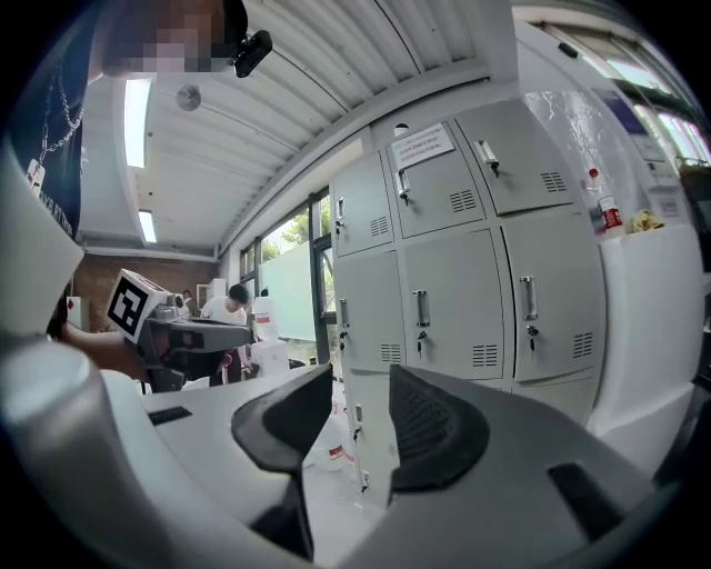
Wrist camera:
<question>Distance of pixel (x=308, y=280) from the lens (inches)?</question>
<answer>81.0 inches</answer>
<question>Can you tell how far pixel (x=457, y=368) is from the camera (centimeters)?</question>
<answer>41.4 centimeters</answer>
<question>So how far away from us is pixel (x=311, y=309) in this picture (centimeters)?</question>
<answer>200.5 centimeters</answer>
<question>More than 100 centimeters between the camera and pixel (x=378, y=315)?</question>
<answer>no</answer>
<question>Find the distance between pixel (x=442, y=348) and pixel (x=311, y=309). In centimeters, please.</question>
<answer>176.7 centimeters</answer>
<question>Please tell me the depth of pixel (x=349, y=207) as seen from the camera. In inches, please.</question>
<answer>26.9 inches</answer>
